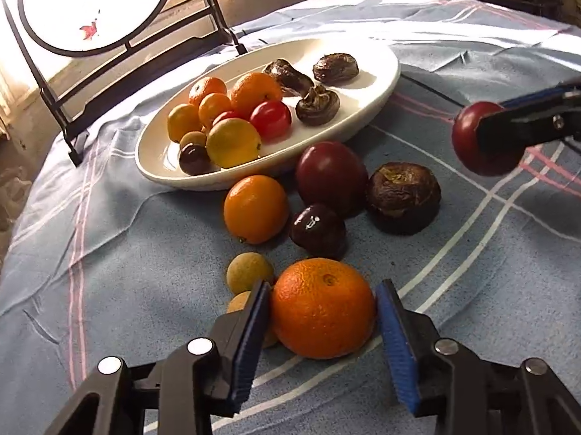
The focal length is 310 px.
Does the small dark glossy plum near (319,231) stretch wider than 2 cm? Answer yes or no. Yes.
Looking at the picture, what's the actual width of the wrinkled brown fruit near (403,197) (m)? 0.040
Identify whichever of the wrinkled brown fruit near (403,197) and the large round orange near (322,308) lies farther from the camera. wrinkled brown fruit
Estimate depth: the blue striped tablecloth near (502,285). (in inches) 4.8
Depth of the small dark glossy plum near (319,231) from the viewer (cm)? 15.0
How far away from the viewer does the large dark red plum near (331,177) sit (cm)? 16.3
